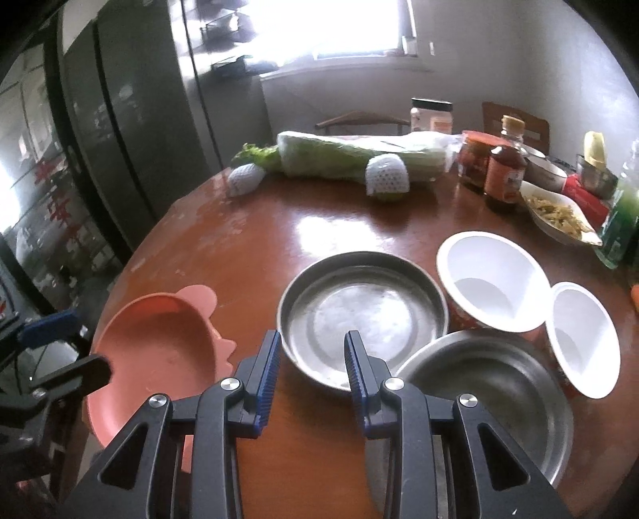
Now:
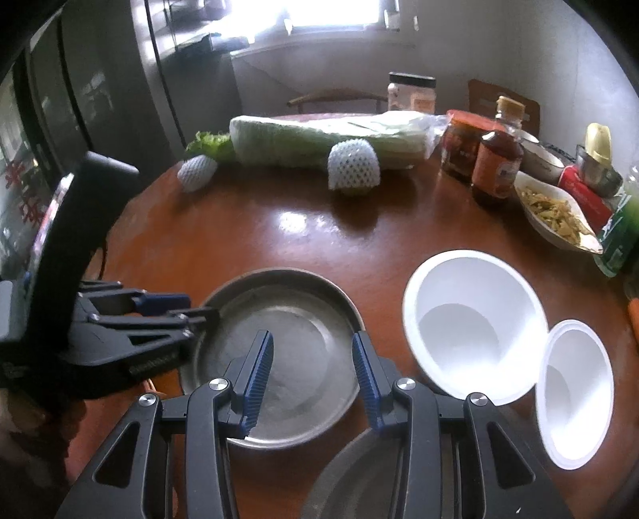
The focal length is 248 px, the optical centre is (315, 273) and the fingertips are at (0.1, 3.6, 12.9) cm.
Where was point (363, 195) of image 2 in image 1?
[394, 201]
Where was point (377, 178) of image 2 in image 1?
[407, 186]
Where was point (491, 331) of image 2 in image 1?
[505, 300]
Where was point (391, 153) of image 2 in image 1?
[417, 166]
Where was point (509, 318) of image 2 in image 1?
[518, 285]
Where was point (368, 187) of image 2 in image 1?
[400, 193]
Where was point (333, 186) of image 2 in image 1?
[371, 192]
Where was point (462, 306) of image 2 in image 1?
[480, 280]
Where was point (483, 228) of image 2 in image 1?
[497, 228]
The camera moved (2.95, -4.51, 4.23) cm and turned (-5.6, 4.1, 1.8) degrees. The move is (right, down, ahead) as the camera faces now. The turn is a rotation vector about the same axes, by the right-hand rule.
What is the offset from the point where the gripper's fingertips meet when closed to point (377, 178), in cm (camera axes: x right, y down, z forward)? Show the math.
In image 1: (407, 186)
Lens distortion: too large to triangulate
Depth ≈ 25.8 cm
Right of the camera ≈ 7.0 cm
Down from the camera ≈ -10.7 cm
Offset = (right, down, depth) − fingertips = (7.0, -10.7, 25.8) − (0.1, 3.6, 12.9) = (6.9, -14.3, 12.9) cm
Would the fingertips close on that exact spot? no
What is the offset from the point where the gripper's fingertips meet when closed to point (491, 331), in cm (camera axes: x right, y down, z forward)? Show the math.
In image 1: (505, 300)
Lens distortion: too large to triangulate
Depth ≈ 15.9 cm
Right of the camera ≈ 14.3 cm
Down from the camera ≈ 4.7 cm
Offset = (right, down, depth) − fingertips = (14.3, 4.7, 15.9) − (0.1, 3.6, 12.9) = (14.2, 1.1, 3.0) cm
Would the fingertips close on that exact spot? no
